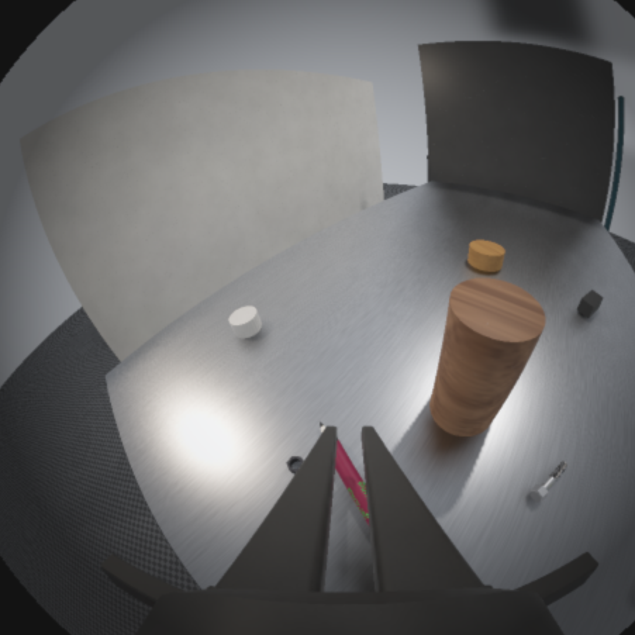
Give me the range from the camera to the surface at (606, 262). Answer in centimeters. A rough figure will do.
22 centimetres
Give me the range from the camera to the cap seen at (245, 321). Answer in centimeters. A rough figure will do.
23 centimetres
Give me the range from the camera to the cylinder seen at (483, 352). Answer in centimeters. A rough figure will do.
9 centimetres
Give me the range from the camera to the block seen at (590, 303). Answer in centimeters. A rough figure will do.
16 centimetres
